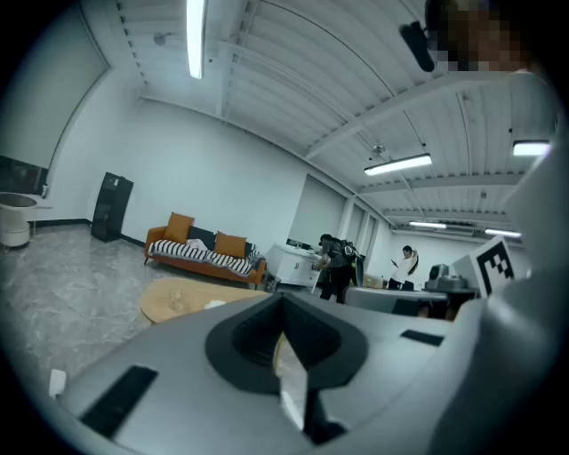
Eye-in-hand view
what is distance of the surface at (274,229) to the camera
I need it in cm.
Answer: The camera is 266.3 centimetres from the surface at (274,229).
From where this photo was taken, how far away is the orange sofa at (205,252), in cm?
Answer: I'd estimate 179.9 centimetres.
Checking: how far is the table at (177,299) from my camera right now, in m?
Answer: The camera is 0.598 metres from the table at (177,299).
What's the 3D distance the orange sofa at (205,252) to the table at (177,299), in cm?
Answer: It comes to 131.2 centimetres.
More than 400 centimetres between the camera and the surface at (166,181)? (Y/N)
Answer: N.
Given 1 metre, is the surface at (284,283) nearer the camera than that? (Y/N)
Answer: N.
